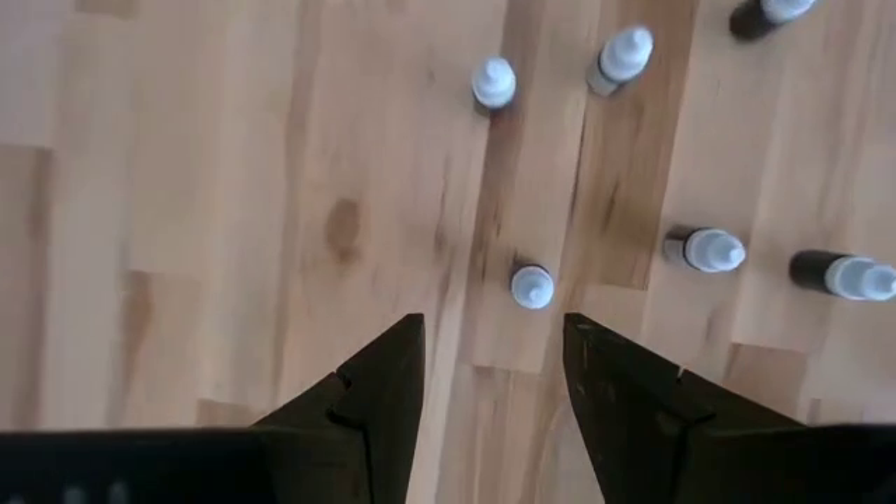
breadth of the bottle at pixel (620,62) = 1.8 centimetres.
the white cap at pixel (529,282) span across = 1.8 centimetres.
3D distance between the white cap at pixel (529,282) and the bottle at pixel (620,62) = 9.6 centimetres.
